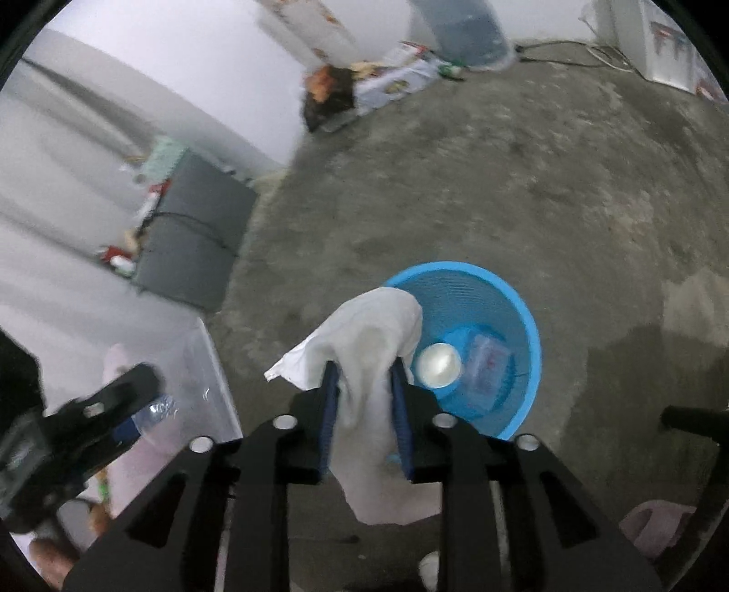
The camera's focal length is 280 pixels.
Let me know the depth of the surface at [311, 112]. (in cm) Roughly 84.8cm.
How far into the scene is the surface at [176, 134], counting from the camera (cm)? That's 82.1cm.
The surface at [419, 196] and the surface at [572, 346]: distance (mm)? Around 483mm, point to point.
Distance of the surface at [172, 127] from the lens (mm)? I'd estimate 786mm.
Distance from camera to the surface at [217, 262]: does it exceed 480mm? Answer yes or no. yes
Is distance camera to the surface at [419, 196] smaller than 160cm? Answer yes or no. yes
